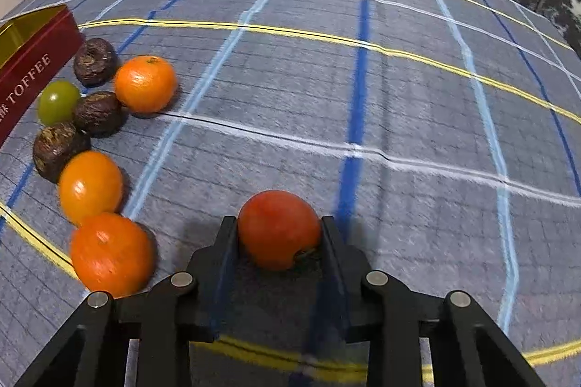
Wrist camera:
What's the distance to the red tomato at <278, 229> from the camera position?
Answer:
About 9.9 cm.
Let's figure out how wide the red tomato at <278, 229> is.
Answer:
About 3.0 cm.
